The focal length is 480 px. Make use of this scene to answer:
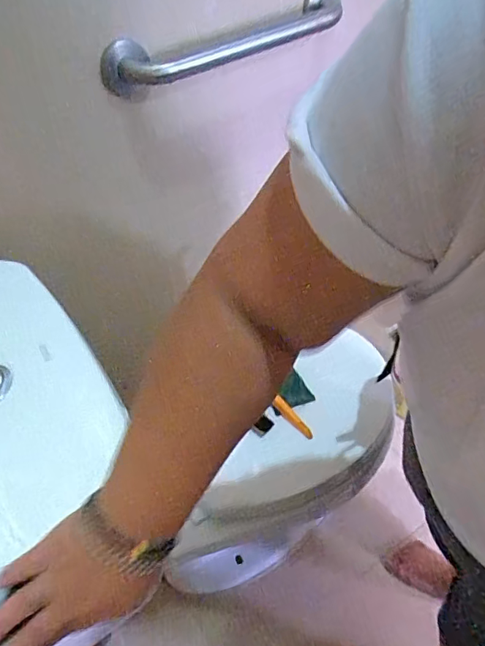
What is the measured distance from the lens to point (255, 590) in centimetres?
103.2

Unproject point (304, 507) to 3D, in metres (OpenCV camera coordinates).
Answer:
(0.095, 0.282, 0.733)

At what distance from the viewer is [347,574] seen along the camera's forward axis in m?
1.05

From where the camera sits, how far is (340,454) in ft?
2.43

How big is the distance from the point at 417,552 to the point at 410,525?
0.06 metres

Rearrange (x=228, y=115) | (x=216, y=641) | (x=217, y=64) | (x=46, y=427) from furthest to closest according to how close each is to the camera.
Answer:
(x=216, y=641) → (x=228, y=115) → (x=217, y=64) → (x=46, y=427)

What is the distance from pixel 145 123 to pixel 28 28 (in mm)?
266

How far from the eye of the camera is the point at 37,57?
0.54 metres

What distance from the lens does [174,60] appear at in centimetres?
68.6

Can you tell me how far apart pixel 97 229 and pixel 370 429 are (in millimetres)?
594

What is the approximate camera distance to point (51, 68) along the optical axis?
0.57 m

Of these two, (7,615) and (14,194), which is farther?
(14,194)

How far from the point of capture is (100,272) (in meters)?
0.96

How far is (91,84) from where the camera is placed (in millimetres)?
626

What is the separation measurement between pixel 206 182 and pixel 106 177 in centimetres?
20.2

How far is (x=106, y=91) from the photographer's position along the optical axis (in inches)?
25.67

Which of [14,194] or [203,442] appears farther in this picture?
[14,194]

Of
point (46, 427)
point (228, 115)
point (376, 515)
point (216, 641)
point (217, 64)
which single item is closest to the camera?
point (46, 427)

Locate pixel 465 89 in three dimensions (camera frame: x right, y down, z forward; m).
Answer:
(0.079, -0.082, 0.166)

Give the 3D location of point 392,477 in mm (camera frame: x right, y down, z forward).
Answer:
(340, 350, 1082)

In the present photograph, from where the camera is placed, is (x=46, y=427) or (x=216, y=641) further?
(x=216, y=641)

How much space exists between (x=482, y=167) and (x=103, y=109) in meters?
0.63

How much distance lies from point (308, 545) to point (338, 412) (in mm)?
453
